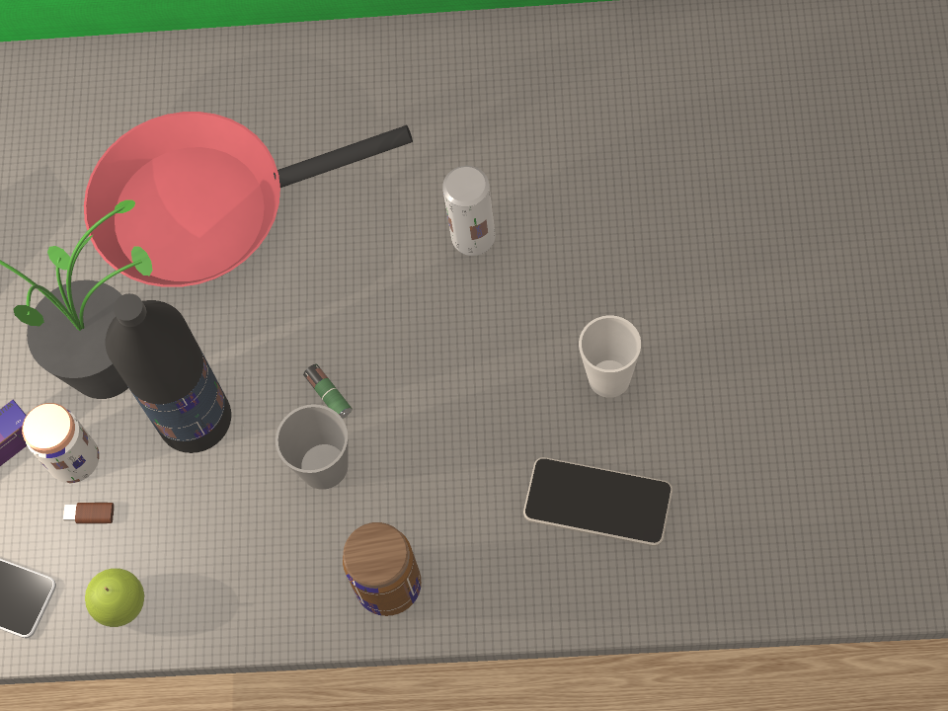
Question: Estimate the distance from the camera to the point at (39, 333). (in m)
Answer: 1.98 meters.

Question: Estimate the distance from the camera to the bottle at (167, 373). (in m)
Answer: 1.82 meters.

Question: Estimate the distance from the camera to the cup at (609, 353). (in m)
Answer: 2.02 meters.

Question: Estimate the distance from the camera to the can at (469, 209). (in m)
Answer: 1.99 meters.

Question: Estimate the distance from the camera to the point at (593, 381). (in m)
Answer: 1.98 meters.

Question: Estimate the distance from the camera to the jar at (60, 442). (in m)
Answer: 1.92 meters.

Question: What's the 3D distance the cup at (609, 353) to the bottle at (167, 373) in m?
Answer: 0.52 meters.

Question: Depth of the point at (734, 704) from the viewer in m?
Answer: 2.74 meters.

